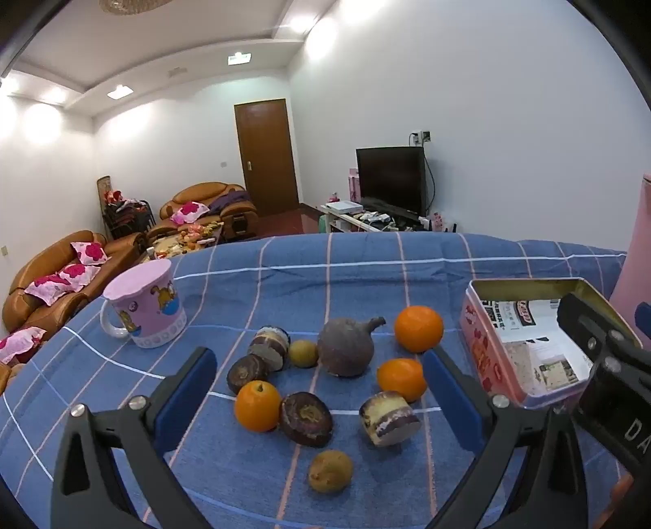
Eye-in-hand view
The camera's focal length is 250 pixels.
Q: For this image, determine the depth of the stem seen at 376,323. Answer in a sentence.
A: Looking through the camera, the stem seen at 376,323 is about 0.19 m away.
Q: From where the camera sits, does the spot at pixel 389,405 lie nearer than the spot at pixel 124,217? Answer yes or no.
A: yes
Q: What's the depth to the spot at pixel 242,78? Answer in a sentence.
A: The spot at pixel 242,78 has a depth from the camera of 3.08 m.
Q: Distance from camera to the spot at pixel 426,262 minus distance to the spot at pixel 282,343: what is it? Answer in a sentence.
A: The extra depth of the spot at pixel 426,262 over the spot at pixel 282,343 is 0.06 m.
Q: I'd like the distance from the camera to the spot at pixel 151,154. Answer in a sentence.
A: The spot at pixel 151,154 sits 3.04 m from the camera.
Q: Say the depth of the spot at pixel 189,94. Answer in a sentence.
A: Seen from the camera, the spot at pixel 189,94 lies at a depth of 2.88 m.
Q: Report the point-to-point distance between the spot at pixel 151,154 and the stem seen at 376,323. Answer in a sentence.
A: A string stretched from the spot at pixel 151,154 to the stem seen at 376,323 would measure 4.49 m.
